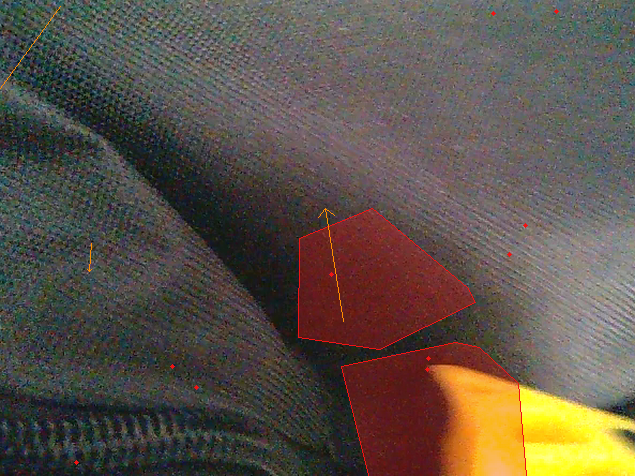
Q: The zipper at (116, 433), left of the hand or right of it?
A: left
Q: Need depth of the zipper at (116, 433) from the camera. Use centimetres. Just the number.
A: 6.3
